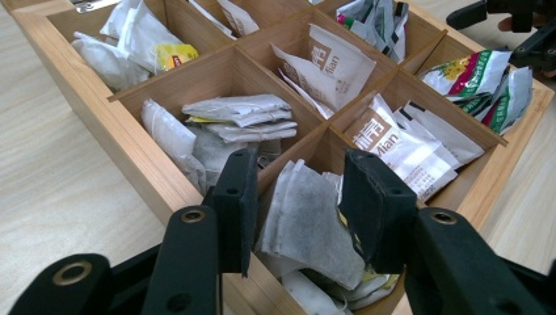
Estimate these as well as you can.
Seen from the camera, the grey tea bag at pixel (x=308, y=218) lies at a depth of 10.9 cm.
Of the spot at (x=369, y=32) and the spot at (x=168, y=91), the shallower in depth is the spot at (x=168, y=91).
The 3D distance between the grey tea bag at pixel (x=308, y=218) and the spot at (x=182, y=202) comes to 4.8 cm.
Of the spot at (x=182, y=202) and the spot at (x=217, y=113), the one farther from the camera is the spot at (x=217, y=113).
